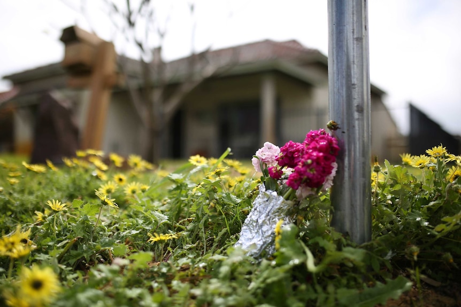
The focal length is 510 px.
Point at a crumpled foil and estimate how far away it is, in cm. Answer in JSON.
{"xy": [263, 222], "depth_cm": 88.0}
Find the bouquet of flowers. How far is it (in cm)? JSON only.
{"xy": [286, 185], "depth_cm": 88.1}
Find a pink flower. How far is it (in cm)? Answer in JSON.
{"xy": [266, 156], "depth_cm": 93.5}
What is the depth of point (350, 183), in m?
0.866
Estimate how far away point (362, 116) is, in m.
0.873
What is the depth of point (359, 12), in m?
0.882
